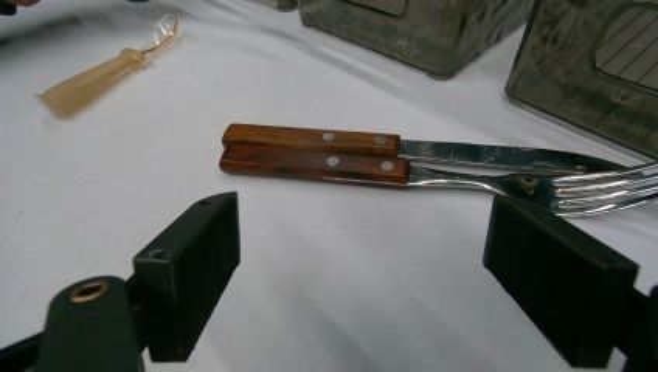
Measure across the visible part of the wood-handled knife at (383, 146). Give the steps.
Real size: about 19.4 cm
Edge pixels: (226, 133), (623, 166)
Size in pixels = sqrt((623 - 226)^2 + (166 - 133)^2) = 398 px
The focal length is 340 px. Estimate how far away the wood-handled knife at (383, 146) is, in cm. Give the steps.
Depth = focal length * real size / size in pixels = 340 * 19.4 / 398 = 16.6 cm
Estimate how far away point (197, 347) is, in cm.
12.5
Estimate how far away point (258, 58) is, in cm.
26.0
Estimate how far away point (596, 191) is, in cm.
14.3
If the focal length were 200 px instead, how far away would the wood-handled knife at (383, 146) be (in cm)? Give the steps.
Depth = focal length * real size / size in pixels = 200 * 19.4 / 398 = 9.7 cm
